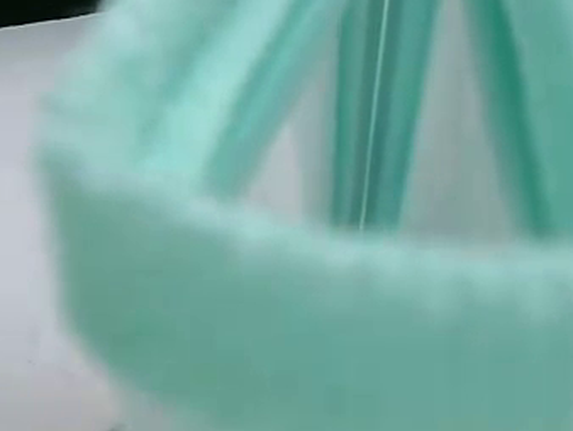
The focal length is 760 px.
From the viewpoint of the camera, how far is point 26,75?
416mm

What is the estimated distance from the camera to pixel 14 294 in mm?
308

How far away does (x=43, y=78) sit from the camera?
41.3cm

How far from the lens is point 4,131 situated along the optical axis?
1.255ft

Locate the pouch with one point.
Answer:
(375, 355)

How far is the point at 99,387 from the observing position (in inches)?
10.86

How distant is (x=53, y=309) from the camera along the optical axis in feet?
0.987

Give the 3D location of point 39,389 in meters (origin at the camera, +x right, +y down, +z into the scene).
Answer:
(-0.087, 0.061, 0.276)

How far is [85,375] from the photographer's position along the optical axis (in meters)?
0.280

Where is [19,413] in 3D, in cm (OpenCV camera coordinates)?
(-9.1, 6.8, 27.0)

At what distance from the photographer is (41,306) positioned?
30.3 centimetres
